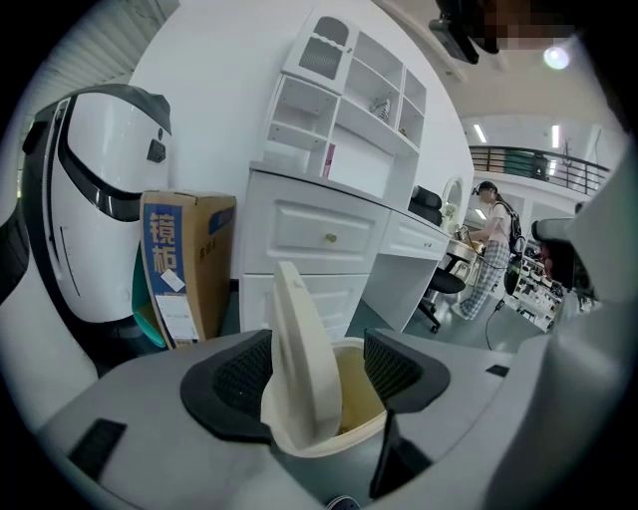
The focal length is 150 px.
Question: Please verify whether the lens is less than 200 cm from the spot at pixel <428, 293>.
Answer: yes

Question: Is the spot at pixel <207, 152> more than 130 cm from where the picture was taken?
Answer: no

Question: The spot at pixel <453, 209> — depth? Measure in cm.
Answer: The spot at pixel <453, 209> appears at a camera distance of 127.6 cm.

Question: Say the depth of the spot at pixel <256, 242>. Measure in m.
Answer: Seen from the camera, the spot at pixel <256, 242> lies at a depth of 0.310 m.

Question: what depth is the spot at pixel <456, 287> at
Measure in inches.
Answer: The spot at pixel <456, 287> is at a depth of 36.1 in.

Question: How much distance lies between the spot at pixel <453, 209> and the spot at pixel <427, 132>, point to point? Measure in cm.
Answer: Between the spot at pixel <453, 209> and the spot at pixel <427, 132>, the distance is 86.2 cm.

